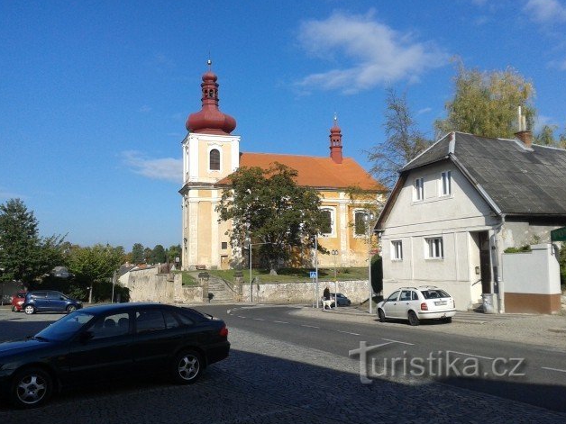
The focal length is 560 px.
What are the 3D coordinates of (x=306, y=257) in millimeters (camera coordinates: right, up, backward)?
(2780, -5354, -64808)

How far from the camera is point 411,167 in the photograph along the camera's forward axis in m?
29.3

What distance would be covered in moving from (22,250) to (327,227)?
28.6 metres

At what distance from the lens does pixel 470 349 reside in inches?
545

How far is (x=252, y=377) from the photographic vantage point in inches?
417

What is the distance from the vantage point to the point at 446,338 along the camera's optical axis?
16919 mm

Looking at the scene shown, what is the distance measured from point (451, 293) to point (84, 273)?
34965 millimetres

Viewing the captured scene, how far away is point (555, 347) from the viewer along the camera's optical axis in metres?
14.2

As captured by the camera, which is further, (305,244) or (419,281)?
(305,244)

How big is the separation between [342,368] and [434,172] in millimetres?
18842

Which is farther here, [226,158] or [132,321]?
[226,158]

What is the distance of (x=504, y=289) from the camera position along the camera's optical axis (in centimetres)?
2350

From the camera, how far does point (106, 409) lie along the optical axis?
825cm

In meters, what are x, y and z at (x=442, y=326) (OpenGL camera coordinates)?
(5.96, -4.26, -20.73)

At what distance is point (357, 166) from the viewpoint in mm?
78693

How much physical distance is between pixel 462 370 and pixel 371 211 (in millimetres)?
37808

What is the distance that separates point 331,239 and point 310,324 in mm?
48057

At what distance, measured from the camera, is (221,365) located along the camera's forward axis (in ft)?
38.9

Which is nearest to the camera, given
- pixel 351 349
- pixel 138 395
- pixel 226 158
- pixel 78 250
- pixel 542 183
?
pixel 138 395

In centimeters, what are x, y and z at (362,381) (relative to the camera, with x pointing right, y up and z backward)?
(142, -303, -994)

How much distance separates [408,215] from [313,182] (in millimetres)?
41229

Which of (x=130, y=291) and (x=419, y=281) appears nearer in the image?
(x=419, y=281)

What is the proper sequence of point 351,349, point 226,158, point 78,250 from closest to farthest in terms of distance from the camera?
point 351,349 → point 78,250 → point 226,158
